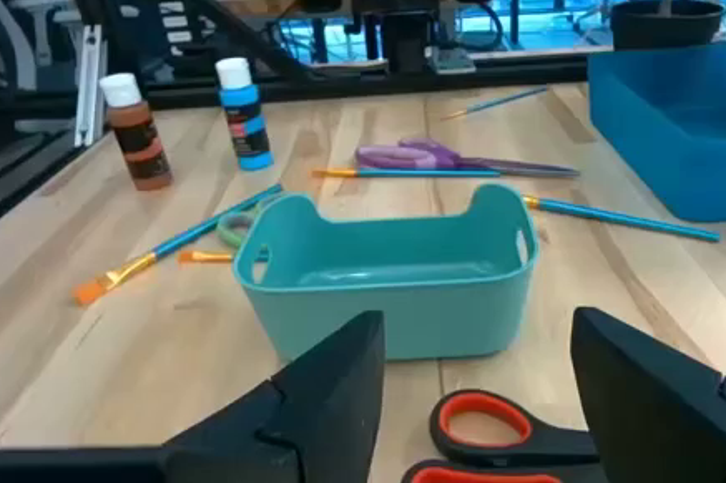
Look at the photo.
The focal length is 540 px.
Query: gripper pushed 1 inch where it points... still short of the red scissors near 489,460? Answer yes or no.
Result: yes
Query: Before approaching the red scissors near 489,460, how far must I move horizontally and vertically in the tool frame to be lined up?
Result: right by 1.1 cm, down by 11.0 cm
